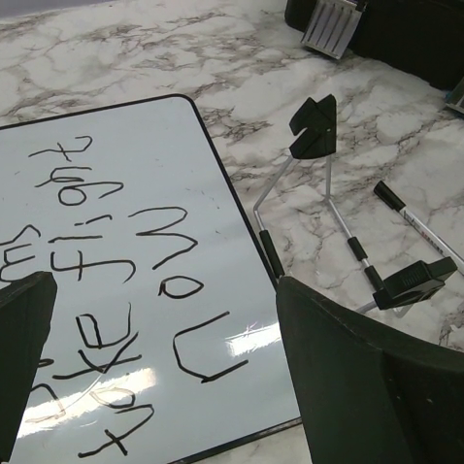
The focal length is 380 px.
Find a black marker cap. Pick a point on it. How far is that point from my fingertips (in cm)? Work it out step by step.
Where the fingertips would meet: pixel (161, 285), depth ≈ 14.9 cm
Black marker cap: pixel (382, 191), depth ≈ 44.5 cm
Ahead = object depth - fingertip depth = 44.5 - 14.9 = 29.6 cm
Right of the fingertips ≈ 24.9 cm
Down from the fingertips ≈ -7.3 cm
Straight-line distance = sqrt(ahead^2 + right^2 + down^2) = sqrt(29.6^2 + 24.9^2 + (-7.3)^2) = 39.4 cm
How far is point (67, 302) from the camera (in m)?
0.372
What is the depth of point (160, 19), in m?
0.611
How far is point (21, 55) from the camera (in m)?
0.557
